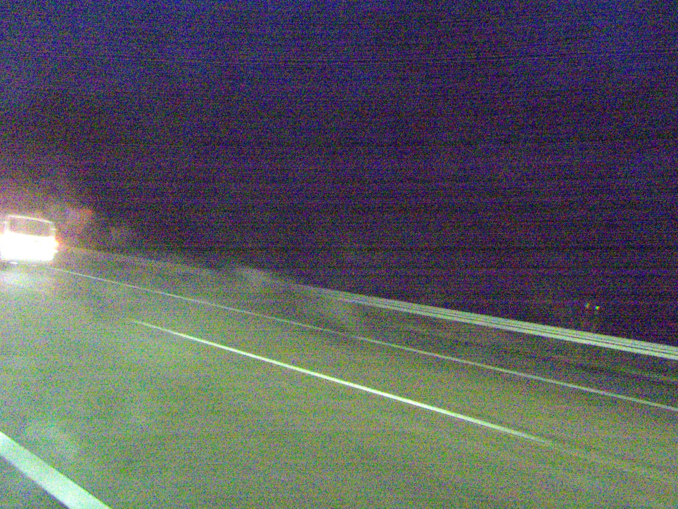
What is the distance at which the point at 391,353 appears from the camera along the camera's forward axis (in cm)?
858

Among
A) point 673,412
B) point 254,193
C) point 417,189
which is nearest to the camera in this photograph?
point 673,412

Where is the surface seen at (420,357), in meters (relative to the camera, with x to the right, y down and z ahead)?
(1.67, 2.06, 8.69)

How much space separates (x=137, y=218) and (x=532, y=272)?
24432mm

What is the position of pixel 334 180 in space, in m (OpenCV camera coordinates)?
(-0.26, -3.53, 20.99)

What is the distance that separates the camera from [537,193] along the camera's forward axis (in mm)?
16762

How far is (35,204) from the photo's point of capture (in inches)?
1499

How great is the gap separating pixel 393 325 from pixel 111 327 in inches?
333

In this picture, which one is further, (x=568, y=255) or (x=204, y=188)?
(x=204, y=188)

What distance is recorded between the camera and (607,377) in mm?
10654

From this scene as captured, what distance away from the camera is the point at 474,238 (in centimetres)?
1688

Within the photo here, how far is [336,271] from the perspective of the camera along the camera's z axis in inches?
789

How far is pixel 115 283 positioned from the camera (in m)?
14.7

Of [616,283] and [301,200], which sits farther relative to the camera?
[301,200]

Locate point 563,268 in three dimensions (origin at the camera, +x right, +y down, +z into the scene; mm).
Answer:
(8759, 532, 16802)

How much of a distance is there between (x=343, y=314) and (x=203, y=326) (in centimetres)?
661

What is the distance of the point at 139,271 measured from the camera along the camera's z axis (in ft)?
64.4

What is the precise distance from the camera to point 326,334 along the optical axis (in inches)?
400

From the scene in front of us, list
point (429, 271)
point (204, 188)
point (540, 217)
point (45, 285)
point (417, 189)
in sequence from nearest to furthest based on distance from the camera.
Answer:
point (45, 285) < point (540, 217) < point (429, 271) < point (204, 188) < point (417, 189)

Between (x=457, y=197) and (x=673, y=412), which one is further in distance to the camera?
(x=457, y=197)

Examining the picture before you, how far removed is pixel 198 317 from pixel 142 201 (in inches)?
918

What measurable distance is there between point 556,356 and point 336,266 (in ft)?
37.5

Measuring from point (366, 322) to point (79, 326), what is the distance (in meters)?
8.68
